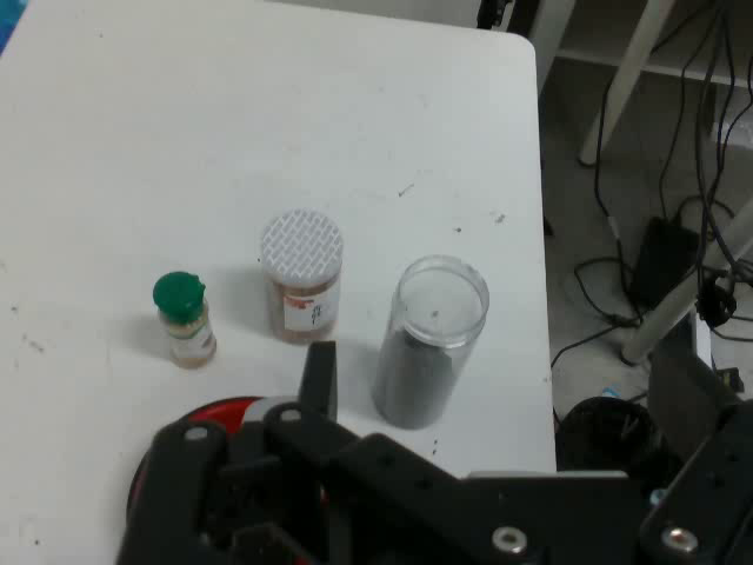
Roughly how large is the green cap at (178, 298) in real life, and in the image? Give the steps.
Actual size ≈ 3.9 cm
Edges: (178, 272), (178, 323)
Size in the image = 323 - 272 = 51 px
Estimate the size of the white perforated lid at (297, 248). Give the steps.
Actual size ≈ 6.1 cm
Edges: (261, 248), (341, 248)
Size in the image = 341 - 261 = 80 px
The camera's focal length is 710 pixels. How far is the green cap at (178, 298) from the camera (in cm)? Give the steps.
Depth = focal length * actual size / size in the image = 710 * 3.9 / 51 = 54.3 cm
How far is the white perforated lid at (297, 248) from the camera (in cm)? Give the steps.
Depth = focal length * actual size / size in the image = 710 * 6.1 / 80 = 54.1 cm
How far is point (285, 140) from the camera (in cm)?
74.9
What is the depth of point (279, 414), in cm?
14.0
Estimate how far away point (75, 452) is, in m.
0.569
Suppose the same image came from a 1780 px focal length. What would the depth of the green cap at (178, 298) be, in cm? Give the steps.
Depth = focal length * actual size / size in the image = 1780 * 3.9 / 51 = 136.1 cm
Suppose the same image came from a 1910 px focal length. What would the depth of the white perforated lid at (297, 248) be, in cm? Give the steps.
Depth = focal length * actual size / size in the image = 1910 * 6.1 / 80 = 145.6 cm
